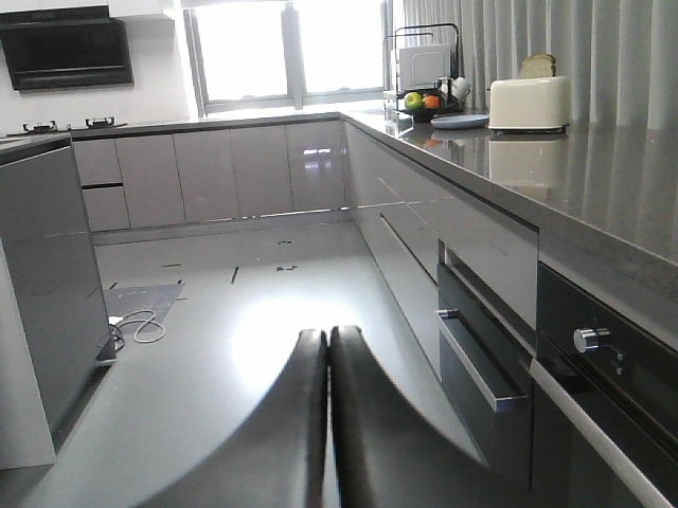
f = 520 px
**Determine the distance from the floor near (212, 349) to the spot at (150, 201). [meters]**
1.99 meters

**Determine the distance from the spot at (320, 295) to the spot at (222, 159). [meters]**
1.83 meters

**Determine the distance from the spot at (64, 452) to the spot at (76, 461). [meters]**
0.07 meters

